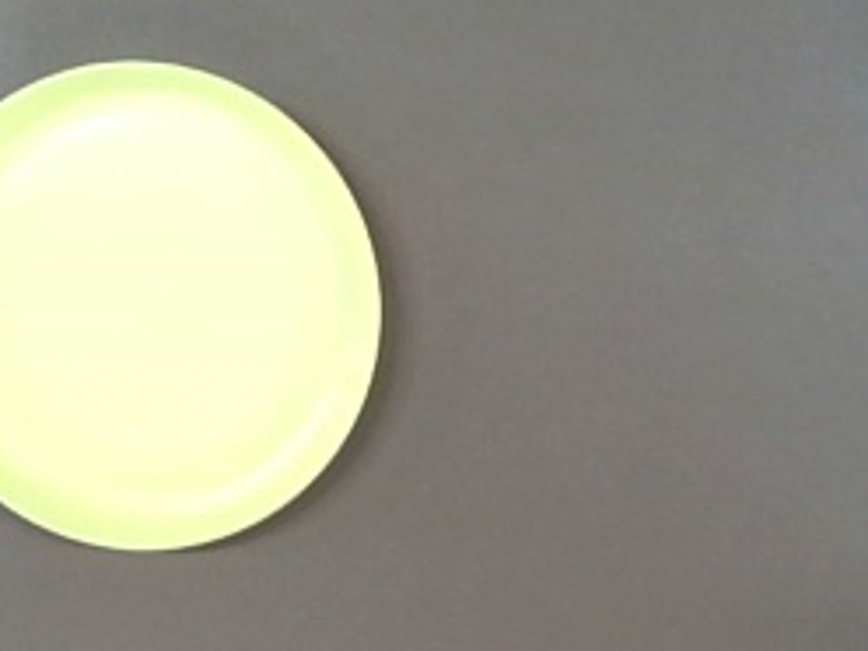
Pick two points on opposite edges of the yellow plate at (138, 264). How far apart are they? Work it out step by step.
True size: about 18.5 cm
Edge pixels: (140, 64), (140, 547)
Size in pixels = 547 - 64 = 483 px
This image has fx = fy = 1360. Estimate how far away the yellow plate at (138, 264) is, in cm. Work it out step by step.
Distance = focal length * true size / size in pixels = 1360 * 18.5 / 483 = 52.1 cm
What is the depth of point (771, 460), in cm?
53.9
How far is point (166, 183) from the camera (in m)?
0.519
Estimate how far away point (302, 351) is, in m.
0.529
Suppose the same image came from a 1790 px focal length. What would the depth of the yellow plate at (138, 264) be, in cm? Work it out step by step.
Distance = focal length * true size / size in pixels = 1790 * 18.5 / 483 = 68.6 cm
